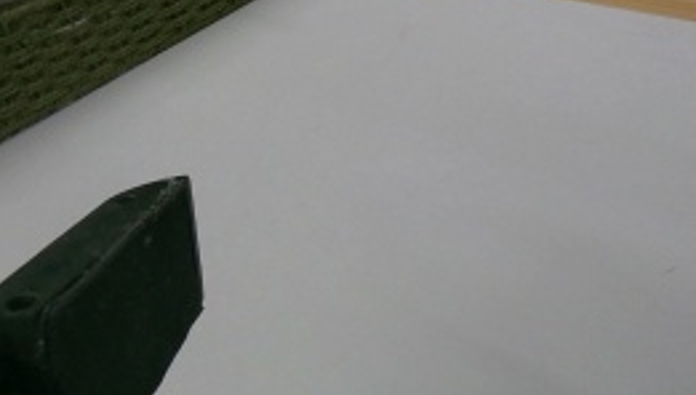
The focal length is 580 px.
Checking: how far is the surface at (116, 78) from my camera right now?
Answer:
459 millimeters
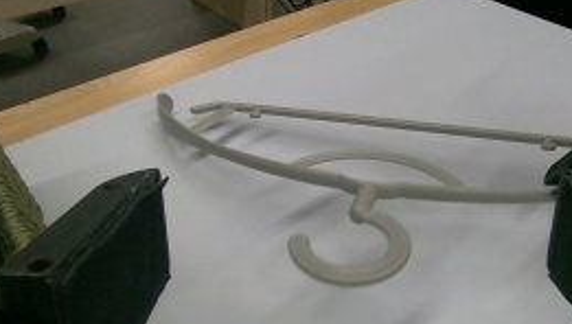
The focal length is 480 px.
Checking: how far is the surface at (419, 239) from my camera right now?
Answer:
326 millimeters
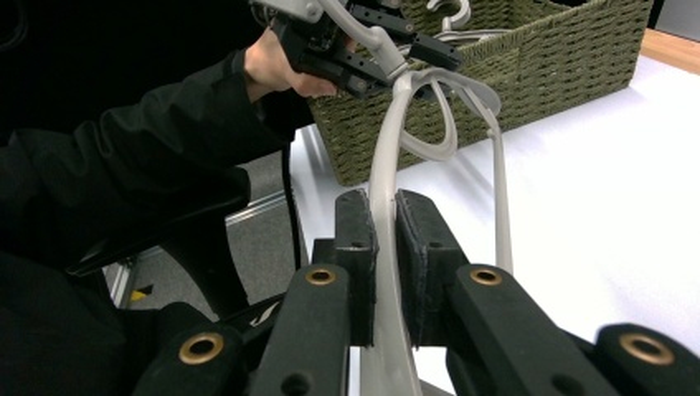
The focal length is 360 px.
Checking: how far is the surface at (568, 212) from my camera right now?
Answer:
331 millimeters
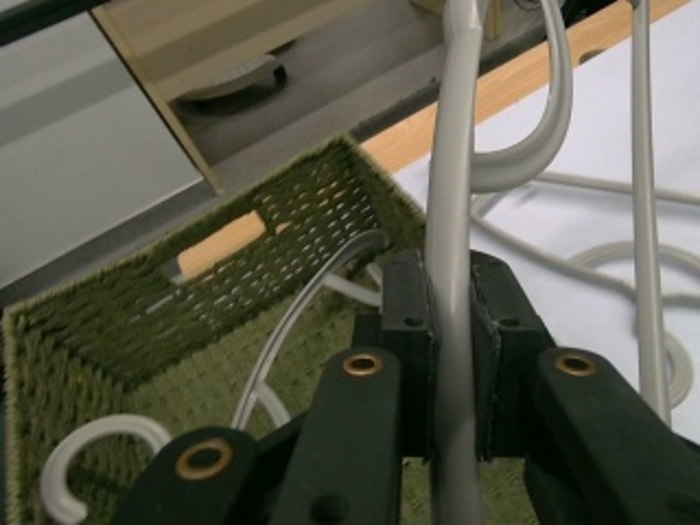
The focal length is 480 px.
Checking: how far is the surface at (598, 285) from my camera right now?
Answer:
351 millimeters
